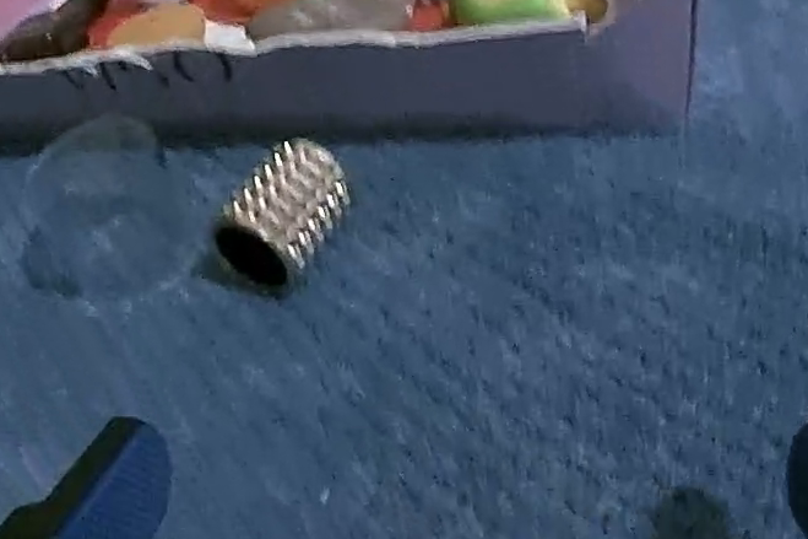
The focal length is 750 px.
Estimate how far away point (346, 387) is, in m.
0.156
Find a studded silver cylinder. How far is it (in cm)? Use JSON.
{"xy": [292, 200], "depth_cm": 17.0}
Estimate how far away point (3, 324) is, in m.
0.175
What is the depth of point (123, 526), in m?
0.090
